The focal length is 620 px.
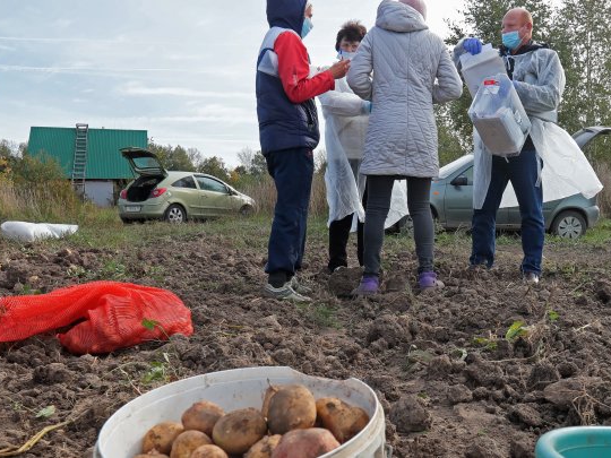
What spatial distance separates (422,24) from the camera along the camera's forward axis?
378 centimetres

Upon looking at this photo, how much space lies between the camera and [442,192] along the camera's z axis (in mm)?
9077

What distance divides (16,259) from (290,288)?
9.64 feet

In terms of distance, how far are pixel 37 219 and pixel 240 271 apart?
23.5 feet

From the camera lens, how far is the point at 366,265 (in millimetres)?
3821

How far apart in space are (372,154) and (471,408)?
6.28ft

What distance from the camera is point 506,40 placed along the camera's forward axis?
429 centimetres

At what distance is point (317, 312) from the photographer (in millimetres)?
3408

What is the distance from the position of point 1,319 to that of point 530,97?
3.38 m

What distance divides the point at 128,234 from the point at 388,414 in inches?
277

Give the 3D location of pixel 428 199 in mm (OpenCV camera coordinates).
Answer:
(765, -183, 3850)

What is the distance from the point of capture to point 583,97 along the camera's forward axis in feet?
65.5

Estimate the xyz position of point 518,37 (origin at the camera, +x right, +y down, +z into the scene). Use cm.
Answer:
(147, -132, 426)

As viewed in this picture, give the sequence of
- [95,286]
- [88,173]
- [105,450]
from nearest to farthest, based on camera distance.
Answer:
[105,450], [95,286], [88,173]

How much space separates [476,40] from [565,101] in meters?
17.5

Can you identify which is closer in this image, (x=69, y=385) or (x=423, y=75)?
(x=69, y=385)

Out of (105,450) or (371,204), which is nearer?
(105,450)

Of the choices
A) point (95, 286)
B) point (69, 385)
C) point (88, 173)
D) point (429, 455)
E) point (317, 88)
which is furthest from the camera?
point (88, 173)

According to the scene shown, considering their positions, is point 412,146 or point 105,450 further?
point 412,146

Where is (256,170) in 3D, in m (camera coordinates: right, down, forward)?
(-2.70, -3.24, 34.31)

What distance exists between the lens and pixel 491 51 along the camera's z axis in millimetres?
3998

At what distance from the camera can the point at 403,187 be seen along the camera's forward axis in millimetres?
5749

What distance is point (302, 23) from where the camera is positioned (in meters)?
3.72
